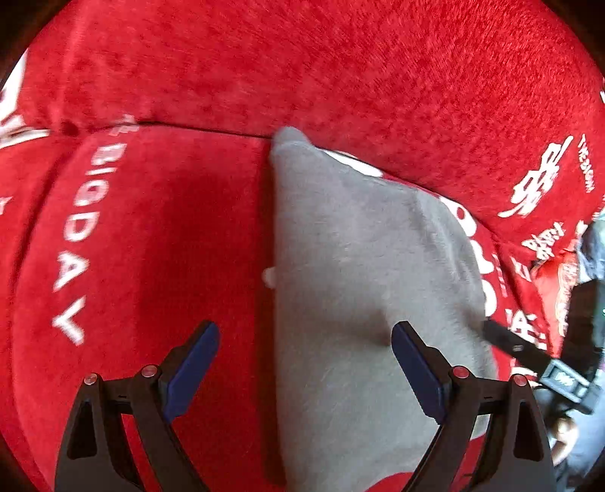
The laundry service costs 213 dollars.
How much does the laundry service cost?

The laundry service costs 213 dollars.

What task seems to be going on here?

Folding or handling a garment

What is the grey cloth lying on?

A red fabric with white lettering

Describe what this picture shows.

A gripper with dark fingers is over a piece of grey cloth on red fabric with white lettering, and part of another dark device is visible at the right.

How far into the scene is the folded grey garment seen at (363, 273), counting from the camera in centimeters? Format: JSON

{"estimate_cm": 14.5}

